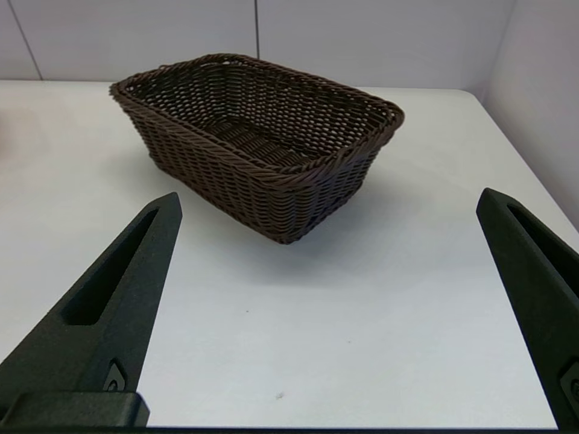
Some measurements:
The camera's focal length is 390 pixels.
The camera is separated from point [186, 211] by 16 inches.
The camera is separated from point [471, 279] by 13 inches.
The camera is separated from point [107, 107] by 25 inches.
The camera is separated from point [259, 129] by 21 inches.
